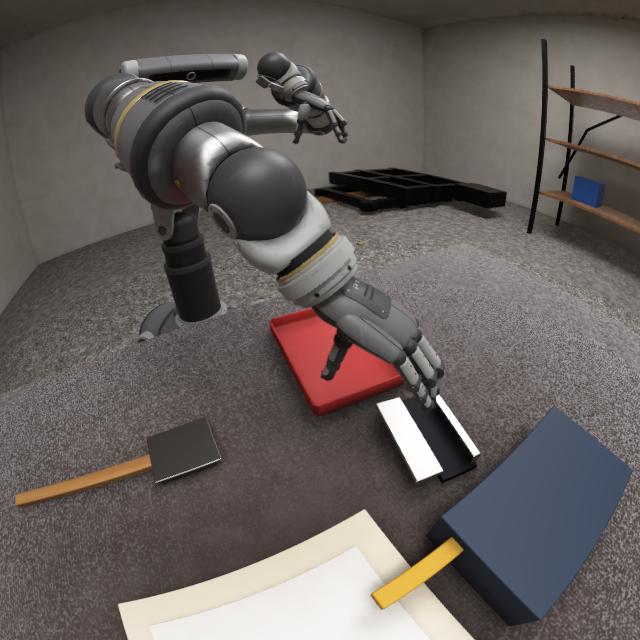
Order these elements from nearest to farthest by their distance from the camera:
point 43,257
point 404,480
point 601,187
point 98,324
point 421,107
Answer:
point 404,480, point 98,324, point 601,187, point 43,257, point 421,107

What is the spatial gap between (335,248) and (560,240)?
4.771 metres

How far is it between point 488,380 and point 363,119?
6.801 m

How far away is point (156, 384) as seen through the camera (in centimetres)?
45.3

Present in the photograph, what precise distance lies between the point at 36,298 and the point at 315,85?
4.027 meters

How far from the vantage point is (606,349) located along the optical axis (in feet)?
1.476

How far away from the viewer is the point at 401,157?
258.79 inches

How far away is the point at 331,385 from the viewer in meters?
0.440

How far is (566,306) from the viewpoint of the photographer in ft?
1.920

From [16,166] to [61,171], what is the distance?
895 mm

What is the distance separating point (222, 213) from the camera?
0.193m

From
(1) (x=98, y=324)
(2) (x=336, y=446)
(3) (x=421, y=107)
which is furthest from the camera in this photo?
(3) (x=421, y=107)

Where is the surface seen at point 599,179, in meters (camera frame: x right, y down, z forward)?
(4.692, -2.359, 3.430)

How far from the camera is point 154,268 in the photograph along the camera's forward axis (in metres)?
3.000

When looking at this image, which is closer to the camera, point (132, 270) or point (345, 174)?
point (132, 270)

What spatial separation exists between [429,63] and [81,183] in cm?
762.9

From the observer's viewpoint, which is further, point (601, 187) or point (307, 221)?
point (601, 187)

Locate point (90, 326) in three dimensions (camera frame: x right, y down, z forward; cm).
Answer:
(-189.4, 5.4, 212.5)

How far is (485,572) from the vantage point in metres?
0.176

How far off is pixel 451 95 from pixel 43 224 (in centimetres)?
842.8

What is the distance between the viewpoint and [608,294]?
219.3cm

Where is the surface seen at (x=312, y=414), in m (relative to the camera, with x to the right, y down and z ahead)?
(-0.010, 0.124, 0.402)
